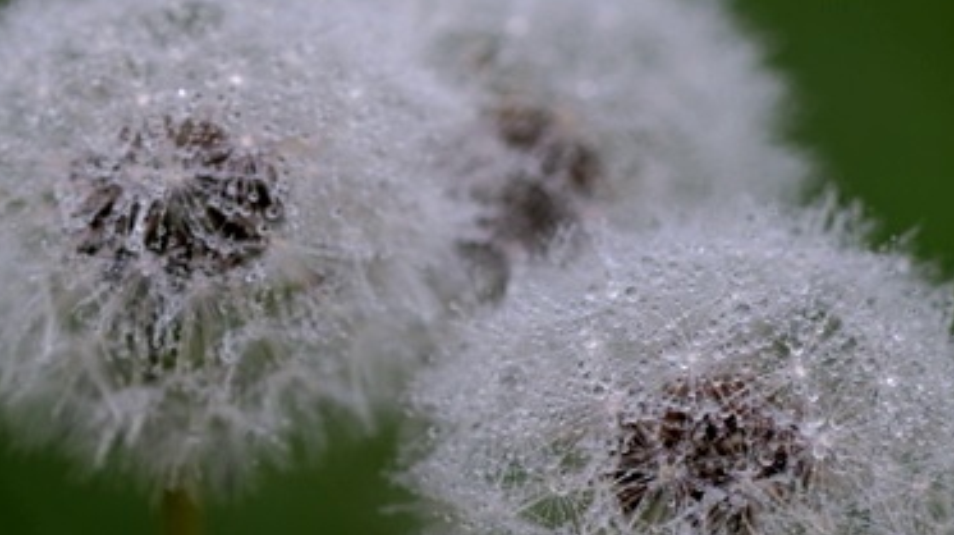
lens-to-fluffy white sphere near (719, 467) distance: 257 mm
measured depth of the dark seed center near (187, 203): 272 mm
point (134, 400) depth value: 274 mm
point (870, 441) distance from lens: 258 mm
